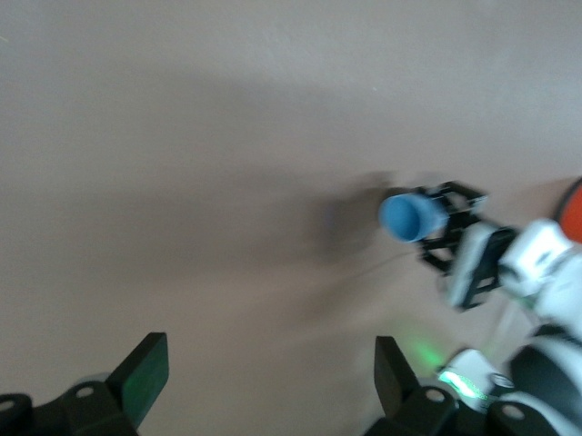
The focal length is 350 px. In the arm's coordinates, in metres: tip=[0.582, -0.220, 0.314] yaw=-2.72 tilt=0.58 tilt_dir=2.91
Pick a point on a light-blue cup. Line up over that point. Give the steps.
Light-blue cup: at (411, 215)
Spot straight below the gripper: (162, 178)
Gap right in the image ≈ 0.317 m
Gap up in the image ≈ -0.080 m
Image right, in the arm's axes = (cos(yaw), sin(yaw)) = (cos(-2.72), sin(-2.72)) = (-0.912, -0.409)
Image up, in the arm's axes = (-sin(yaw), cos(yaw)) = (0.409, -0.912)
Move = gap right × image right + gap up × image up = 0.317 × (-0.912, -0.409) + (-0.080) × (0.409, -0.912) = (-0.322, -0.057) m
New position = tip + move = (0.582, -0.220) + (-0.322, -0.057) = (0.260, -0.277) m
Length of the move = √((-0.322)² + (-0.057)²) = 0.327 m
Lined up already (within 0.02 m)? 0.327 ≥ 0.02, so no
